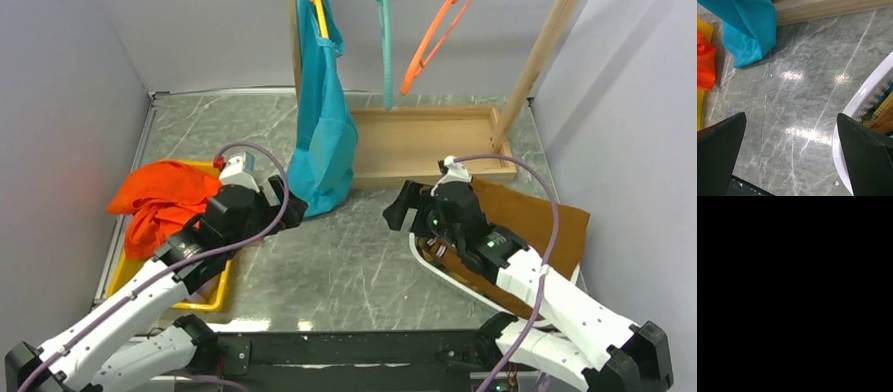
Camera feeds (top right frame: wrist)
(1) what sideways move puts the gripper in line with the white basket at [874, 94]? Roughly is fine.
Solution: Close to 10 centimetres right.
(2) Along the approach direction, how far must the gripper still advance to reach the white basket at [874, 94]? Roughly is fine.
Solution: 5 centimetres ahead.
